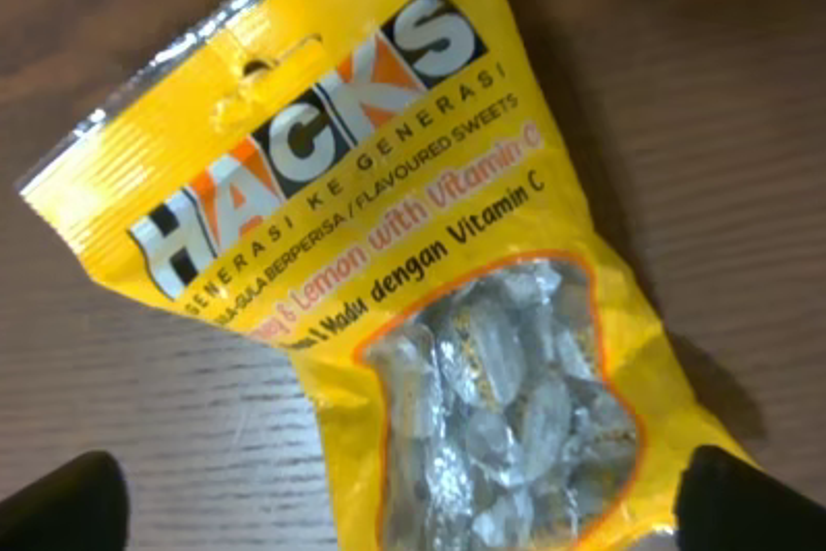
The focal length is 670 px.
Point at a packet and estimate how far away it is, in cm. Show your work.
Pixel: (313, 191)
Endpoints: (214, 16), (629, 543)
Size in pixels = √((629 - 214)² + (543 - 16)²) = 671 px
Real size ≈ 14.3 cm
Depth = focal length · real size / size in pixels = 670 · 14.3 / 671 = 14.3 cm
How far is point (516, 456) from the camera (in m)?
0.15
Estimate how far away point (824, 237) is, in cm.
15.4
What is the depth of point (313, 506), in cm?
20.3
